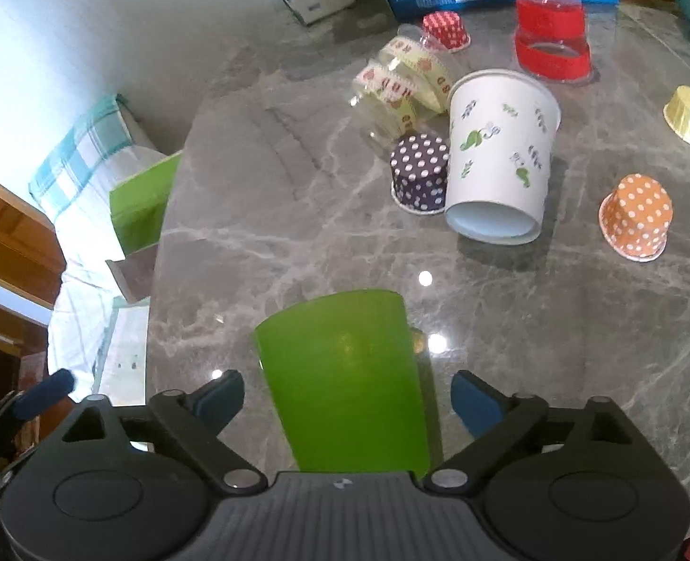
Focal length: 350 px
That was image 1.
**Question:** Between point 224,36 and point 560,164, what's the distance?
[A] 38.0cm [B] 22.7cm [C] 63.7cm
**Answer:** [C] 63.7cm

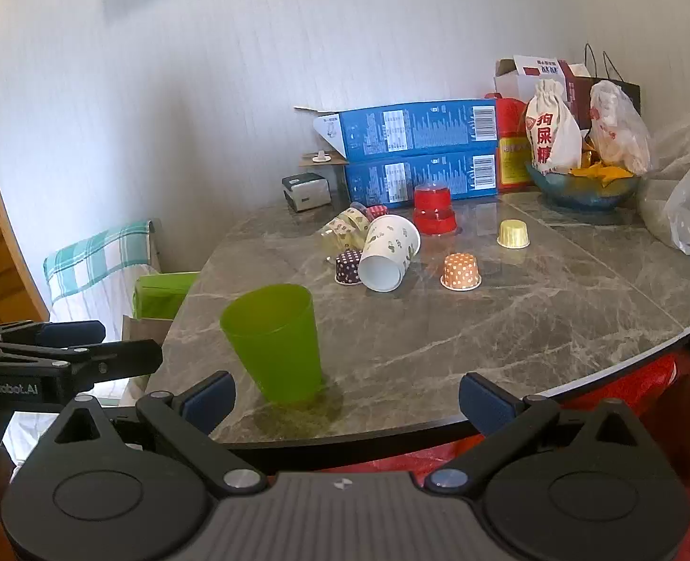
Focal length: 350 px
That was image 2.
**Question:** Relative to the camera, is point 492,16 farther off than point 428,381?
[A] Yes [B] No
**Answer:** [A] Yes

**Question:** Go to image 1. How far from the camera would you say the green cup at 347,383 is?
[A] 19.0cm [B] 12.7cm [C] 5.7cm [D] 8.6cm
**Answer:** [B] 12.7cm

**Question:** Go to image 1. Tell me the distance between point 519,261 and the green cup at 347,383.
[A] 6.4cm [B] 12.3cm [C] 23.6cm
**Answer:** [B] 12.3cm

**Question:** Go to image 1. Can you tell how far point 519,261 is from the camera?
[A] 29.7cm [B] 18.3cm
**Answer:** [B] 18.3cm

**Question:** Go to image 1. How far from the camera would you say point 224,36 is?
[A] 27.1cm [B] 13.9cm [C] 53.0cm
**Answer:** [C] 53.0cm

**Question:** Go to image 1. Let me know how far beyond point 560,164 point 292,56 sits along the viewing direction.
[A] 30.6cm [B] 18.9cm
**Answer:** [B] 18.9cm

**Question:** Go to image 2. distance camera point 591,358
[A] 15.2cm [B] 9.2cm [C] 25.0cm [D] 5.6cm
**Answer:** [C] 25.0cm

